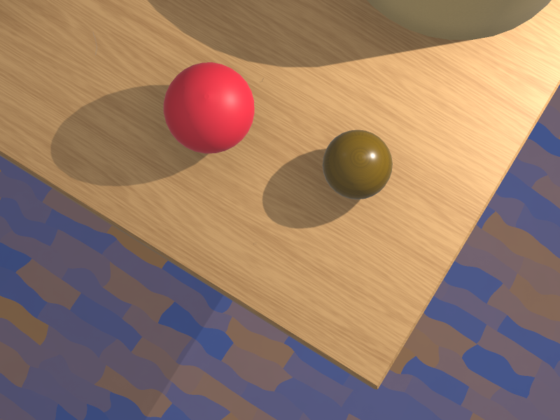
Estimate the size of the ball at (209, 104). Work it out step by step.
Physical size ≈ 6.5 cm
Opposite edges: (209, 62), (209, 152)
Apparent size = 152 − 62 = 90 px
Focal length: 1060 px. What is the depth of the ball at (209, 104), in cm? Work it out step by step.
Distance from the camera = focal length × physical size ÷ apparent size = 1060 × 6.5 ÷ 90 = 76.6 cm
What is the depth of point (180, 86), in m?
0.755
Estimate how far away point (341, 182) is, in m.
0.765
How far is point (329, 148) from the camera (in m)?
0.773
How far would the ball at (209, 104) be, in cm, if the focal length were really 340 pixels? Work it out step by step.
Distance from the camera = focal length × physical size ÷ apparent size = 340 × 6.5 ÷ 90 = 24.6 cm
